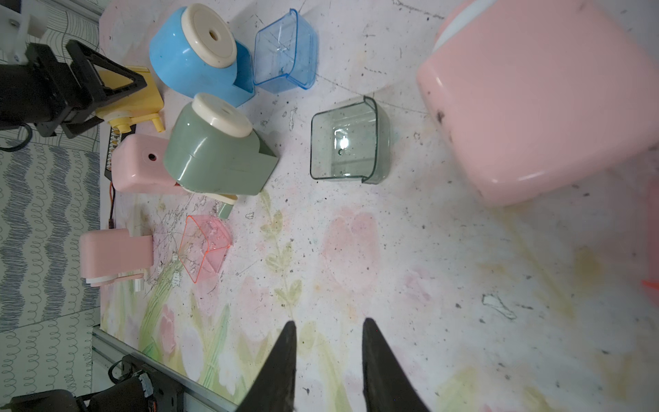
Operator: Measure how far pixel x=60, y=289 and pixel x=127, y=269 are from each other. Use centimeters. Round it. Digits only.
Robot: 32
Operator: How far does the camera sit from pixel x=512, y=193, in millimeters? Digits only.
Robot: 82
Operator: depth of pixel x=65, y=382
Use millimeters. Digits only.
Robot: 502
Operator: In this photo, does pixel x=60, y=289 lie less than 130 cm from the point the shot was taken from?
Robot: Yep
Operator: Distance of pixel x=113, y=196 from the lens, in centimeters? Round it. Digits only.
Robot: 49
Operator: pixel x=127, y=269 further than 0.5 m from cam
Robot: Nope
